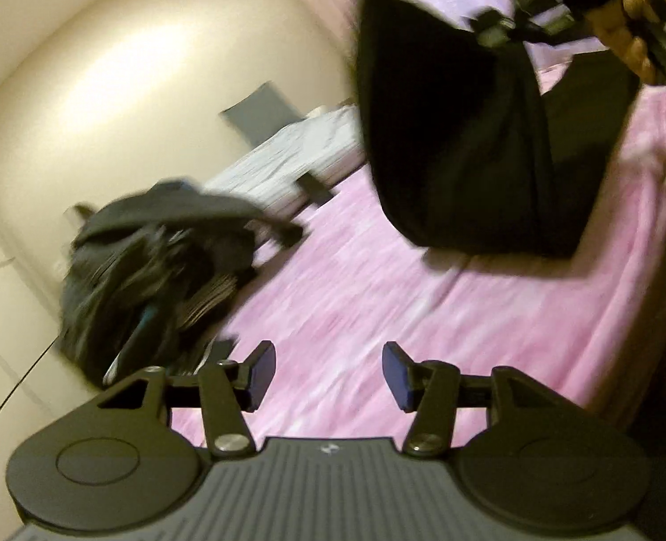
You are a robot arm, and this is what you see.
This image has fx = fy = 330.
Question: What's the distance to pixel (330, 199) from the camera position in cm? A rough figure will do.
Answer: approximately 104 centimeters

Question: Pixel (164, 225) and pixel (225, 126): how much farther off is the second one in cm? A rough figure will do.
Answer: approximately 152 centimeters

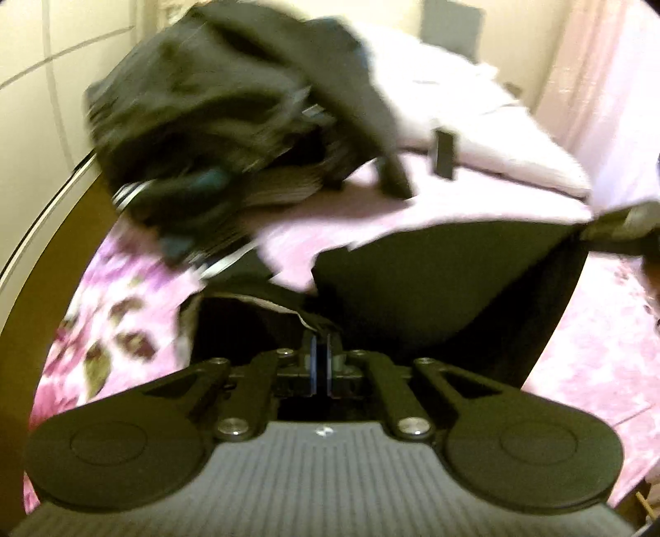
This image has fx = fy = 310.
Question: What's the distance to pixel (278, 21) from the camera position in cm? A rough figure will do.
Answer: approximately 34 centimeters

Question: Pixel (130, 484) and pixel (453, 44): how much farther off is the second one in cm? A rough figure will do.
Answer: approximately 138 centimeters

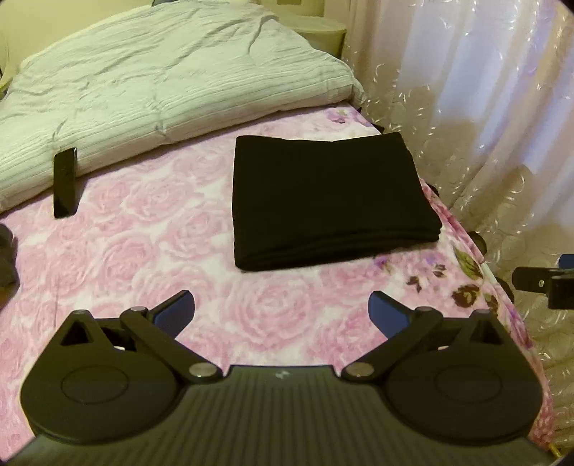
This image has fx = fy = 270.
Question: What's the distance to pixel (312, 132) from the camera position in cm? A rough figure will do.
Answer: approximately 57 centimeters

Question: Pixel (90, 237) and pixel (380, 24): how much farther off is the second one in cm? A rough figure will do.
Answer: approximately 53 centimeters

